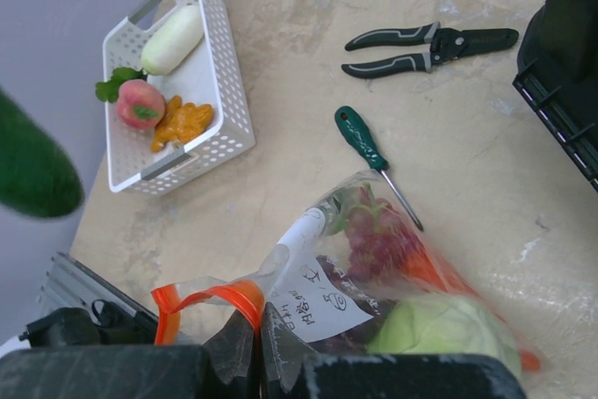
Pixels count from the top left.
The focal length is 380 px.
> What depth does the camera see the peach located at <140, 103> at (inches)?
~21.7 in
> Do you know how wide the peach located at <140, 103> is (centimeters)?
~6.8 cm
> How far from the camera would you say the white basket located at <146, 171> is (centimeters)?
~49.8 cm
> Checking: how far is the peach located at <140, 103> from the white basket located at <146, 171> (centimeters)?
~12.1 cm
